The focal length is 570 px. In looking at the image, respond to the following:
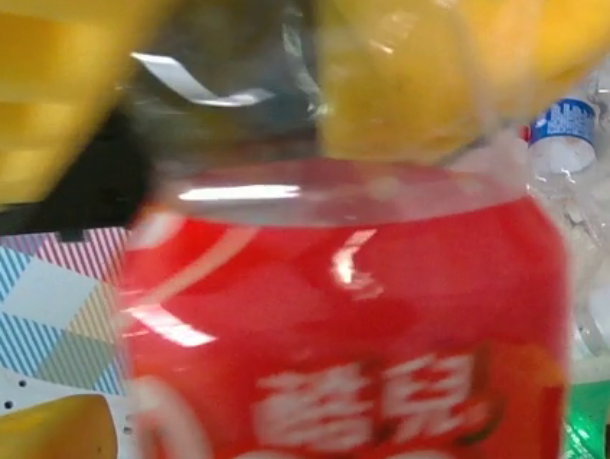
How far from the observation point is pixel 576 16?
69 mm

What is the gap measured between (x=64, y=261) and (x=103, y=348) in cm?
15.0

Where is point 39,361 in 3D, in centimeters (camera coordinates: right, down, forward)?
(-34.8, 17.3, 77.7)

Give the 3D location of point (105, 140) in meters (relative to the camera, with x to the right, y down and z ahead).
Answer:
(-0.035, -0.016, 0.101)

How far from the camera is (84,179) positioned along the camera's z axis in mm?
99

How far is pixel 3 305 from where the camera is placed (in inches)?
28.53

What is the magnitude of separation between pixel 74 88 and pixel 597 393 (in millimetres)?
409

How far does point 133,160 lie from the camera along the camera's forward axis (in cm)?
10.4

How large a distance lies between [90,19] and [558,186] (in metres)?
0.517

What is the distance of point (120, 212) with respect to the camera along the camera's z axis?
4.15 inches

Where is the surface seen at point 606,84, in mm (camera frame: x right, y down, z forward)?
(262, -126, 467)

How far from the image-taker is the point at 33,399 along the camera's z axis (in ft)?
1.493

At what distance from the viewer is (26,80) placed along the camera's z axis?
0.161 feet

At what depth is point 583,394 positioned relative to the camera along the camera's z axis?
1.237 ft

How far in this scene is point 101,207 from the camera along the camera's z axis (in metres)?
0.103
